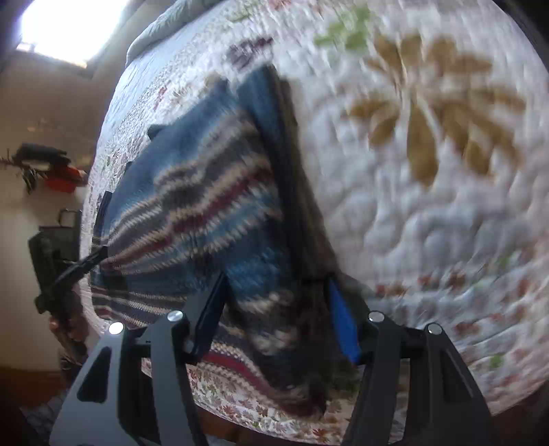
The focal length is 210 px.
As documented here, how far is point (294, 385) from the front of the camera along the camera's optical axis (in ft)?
0.307

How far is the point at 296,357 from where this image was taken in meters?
0.097

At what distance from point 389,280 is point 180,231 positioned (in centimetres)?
13.9

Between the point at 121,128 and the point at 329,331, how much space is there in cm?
86.1

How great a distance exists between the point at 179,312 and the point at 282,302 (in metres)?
0.049

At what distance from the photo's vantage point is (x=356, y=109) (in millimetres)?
114

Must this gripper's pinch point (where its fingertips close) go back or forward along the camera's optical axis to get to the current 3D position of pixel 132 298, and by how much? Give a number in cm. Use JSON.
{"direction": "forward", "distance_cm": 9.0}

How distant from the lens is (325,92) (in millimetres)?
128

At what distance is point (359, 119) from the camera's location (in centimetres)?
11.4

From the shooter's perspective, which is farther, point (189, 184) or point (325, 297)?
point (189, 184)

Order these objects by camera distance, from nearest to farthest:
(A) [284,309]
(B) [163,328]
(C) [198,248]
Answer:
(B) [163,328]
(A) [284,309]
(C) [198,248]

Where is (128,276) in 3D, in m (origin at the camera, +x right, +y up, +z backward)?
(-0.187, -0.064, -0.214)

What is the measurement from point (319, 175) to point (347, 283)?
6.8 centimetres

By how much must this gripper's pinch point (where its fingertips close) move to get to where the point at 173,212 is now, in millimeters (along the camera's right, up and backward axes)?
(-75, 45, -10)

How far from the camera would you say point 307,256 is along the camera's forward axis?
0.125 meters

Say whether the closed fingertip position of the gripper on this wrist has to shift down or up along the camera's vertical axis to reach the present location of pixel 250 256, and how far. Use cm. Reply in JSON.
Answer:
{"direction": "up", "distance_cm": 2.1}

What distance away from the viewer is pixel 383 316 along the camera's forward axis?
0.230 feet

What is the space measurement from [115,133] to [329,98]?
34.32 inches

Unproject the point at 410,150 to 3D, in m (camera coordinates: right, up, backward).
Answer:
(0.077, 0.042, -0.097)

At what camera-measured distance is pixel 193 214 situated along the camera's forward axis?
13.7 cm

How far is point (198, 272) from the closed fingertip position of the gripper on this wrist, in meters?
0.053

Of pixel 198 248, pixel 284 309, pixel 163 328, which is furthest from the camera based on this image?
pixel 198 248

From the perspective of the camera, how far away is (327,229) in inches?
4.83

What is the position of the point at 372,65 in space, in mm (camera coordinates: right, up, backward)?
(71, 117, -109)

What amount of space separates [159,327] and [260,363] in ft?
0.208

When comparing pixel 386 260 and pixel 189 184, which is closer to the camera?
pixel 386 260
